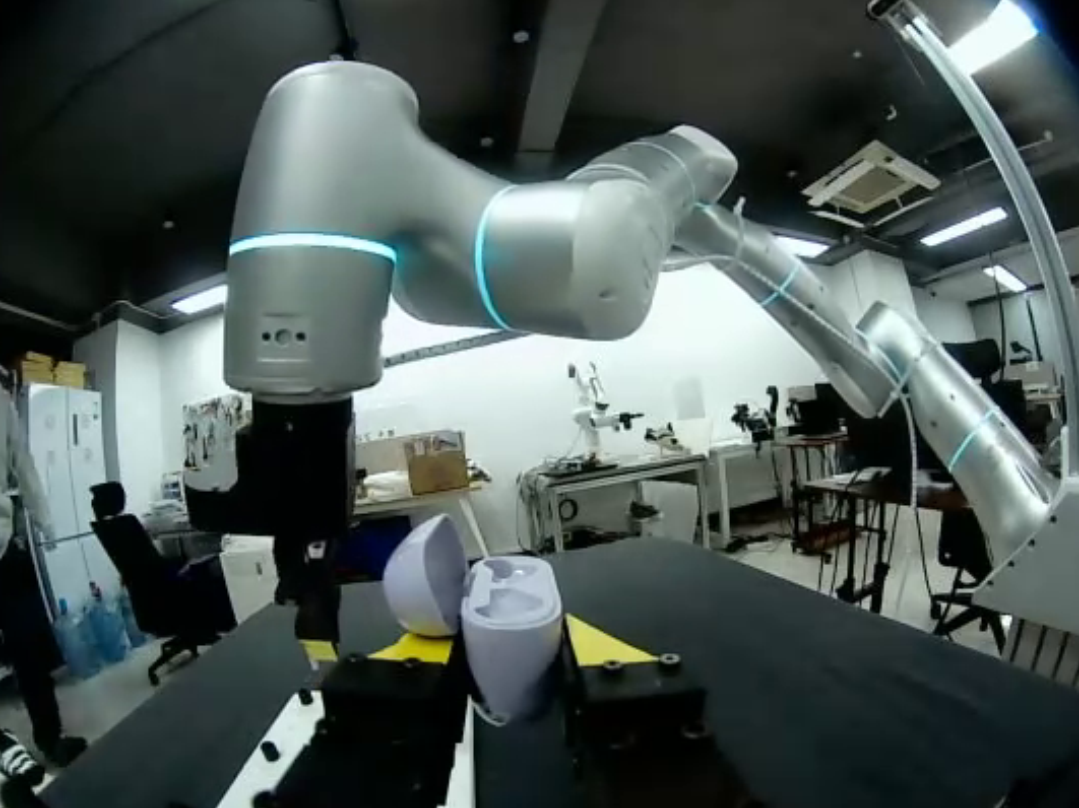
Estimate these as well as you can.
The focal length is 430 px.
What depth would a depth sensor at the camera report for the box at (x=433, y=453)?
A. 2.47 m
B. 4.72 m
A.
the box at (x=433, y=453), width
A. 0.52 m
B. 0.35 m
B.
